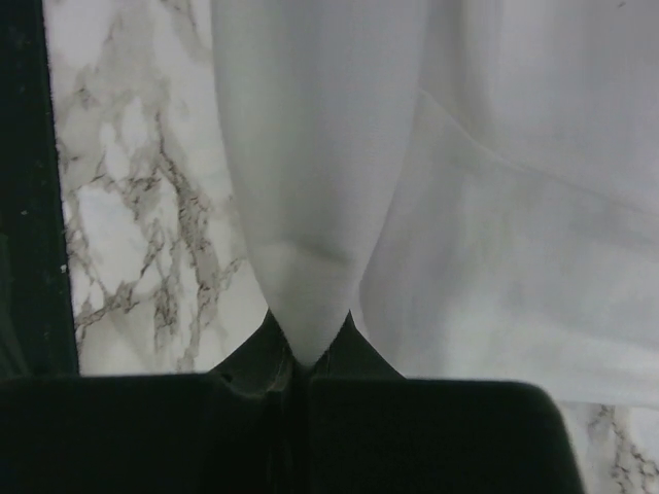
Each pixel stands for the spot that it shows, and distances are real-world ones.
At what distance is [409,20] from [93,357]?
0.242 meters

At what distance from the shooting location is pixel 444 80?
15.0 centimetres

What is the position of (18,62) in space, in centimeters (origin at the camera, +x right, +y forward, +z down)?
(-15.7, 19.9, -9.3)

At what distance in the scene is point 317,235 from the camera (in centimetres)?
17.0

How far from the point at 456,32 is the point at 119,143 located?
15.9 centimetres

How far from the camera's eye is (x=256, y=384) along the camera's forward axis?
0.237 ft

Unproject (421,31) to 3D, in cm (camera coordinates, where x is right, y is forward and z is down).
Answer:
(3.3, 14.8, -8.1)

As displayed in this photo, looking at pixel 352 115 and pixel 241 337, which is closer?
pixel 352 115

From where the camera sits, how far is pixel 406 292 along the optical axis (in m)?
0.173

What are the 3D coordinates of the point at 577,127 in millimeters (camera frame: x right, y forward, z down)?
(86, 140, -43)

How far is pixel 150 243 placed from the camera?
205 millimetres

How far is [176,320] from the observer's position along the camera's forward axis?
0.700 ft

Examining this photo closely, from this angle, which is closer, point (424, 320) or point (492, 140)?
point (492, 140)

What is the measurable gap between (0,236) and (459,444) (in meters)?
0.286

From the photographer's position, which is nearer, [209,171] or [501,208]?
[501,208]

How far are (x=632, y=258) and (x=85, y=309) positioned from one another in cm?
26.5

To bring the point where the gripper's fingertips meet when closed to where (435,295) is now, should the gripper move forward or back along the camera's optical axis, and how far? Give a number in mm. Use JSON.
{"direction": "forward", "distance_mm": 21}

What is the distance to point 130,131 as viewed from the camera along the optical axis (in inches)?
7.57

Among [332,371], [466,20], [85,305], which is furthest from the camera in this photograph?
[85,305]

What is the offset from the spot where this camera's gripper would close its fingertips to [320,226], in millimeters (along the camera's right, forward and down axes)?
(1, 21, -29)

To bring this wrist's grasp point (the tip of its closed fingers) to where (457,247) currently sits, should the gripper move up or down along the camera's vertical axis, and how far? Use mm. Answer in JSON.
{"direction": "up", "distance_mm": 20}

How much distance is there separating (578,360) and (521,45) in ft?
0.401

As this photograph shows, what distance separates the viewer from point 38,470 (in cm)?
3.0

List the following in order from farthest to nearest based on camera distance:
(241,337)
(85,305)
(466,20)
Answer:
(85,305), (241,337), (466,20)

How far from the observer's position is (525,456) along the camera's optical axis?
1.18 inches

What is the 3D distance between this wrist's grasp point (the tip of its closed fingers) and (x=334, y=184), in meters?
0.049

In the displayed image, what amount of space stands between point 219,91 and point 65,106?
87 mm
